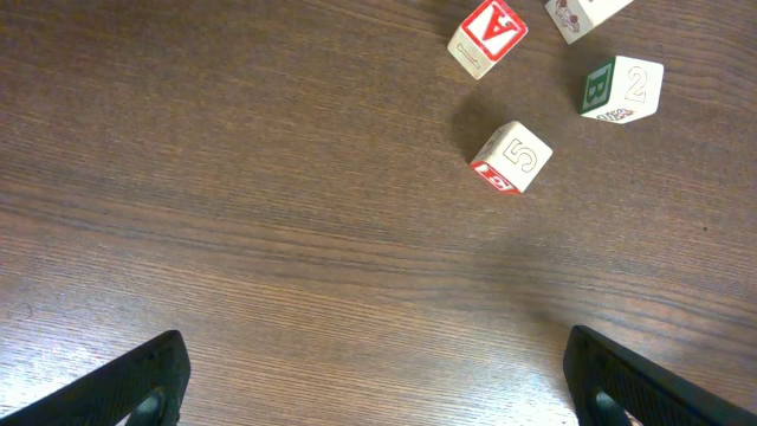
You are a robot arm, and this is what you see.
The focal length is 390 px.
After a 10 cm push forward along its pointing axis, is the end effector still shy of the faintly marked block near (623, 84)? Answer yes or no.
yes
What lateral correction lines the TCP up with the cube near (513, 155)? In cm, please.
Taken left-right from the claw, the cube near (513, 155) is located 7.7 cm to the right.
To point the jaws dead-on at the faintly marked block near (623, 84), how much should they move horizontally and vertically in the tool frame? In cm, please.
Aligning the claw with the faintly marked block near (623, 84) in the end effector's frame takes 14.4 cm to the right and 4.2 cm up.
Estimate the vertical offset, in the gripper frame, from the end-effector axis to the cube near (513, 155). In cm, please.
In tool coordinates, the vertical delta from the gripper's pointing axis to the cube near (513, 155) is 0.6 cm up.
After going 29 cm forward, am I still short of the cube near (513, 155)? Answer yes or no.
no
